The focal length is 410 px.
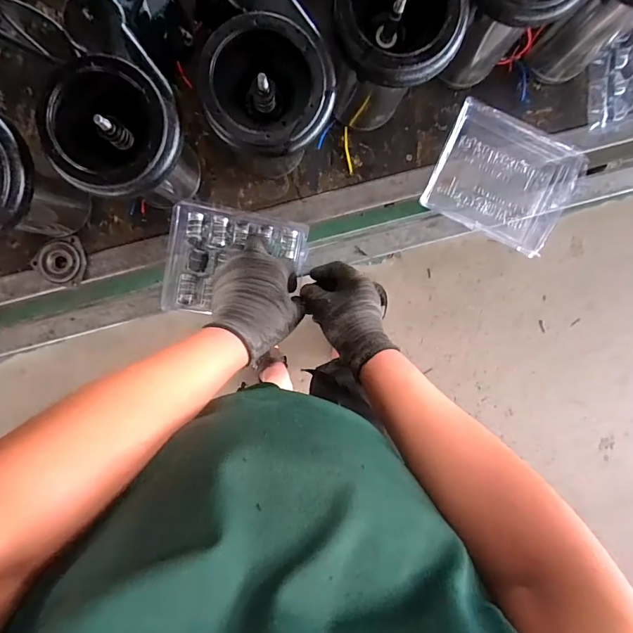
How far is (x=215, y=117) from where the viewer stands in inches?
14.37

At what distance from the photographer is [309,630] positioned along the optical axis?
20.4 cm

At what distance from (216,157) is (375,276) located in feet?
2.954

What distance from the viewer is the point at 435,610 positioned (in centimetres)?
22.0

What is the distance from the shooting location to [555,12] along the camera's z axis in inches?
14.90

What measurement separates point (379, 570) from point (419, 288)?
1.209 meters

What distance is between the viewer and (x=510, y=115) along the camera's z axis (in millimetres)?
542

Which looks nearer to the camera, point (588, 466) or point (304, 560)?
point (304, 560)

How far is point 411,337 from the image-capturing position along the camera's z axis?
55.66 inches

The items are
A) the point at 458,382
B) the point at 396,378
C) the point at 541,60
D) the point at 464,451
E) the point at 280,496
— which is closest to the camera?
the point at 280,496

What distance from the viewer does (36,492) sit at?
245mm

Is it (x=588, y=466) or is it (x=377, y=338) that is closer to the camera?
(x=377, y=338)

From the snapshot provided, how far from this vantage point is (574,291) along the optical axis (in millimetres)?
1427

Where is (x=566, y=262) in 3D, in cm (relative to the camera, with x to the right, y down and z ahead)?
(86.0, -18.5, 141.8)

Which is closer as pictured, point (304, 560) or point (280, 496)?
point (304, 560)

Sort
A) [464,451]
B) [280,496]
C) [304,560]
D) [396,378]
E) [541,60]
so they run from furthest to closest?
[541,60] → [396,378] → [464,451] → [280,496] → [304,560]

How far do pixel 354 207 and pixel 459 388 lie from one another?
1058 mm

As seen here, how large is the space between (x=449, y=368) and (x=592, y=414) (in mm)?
555

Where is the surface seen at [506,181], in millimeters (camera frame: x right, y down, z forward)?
(258, -184, 562)

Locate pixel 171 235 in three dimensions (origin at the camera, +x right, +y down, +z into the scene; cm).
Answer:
(-18.5, -10.3, 52.8)

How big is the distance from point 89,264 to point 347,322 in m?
0.356

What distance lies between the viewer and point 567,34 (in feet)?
1.598

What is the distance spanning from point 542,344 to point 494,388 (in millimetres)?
225
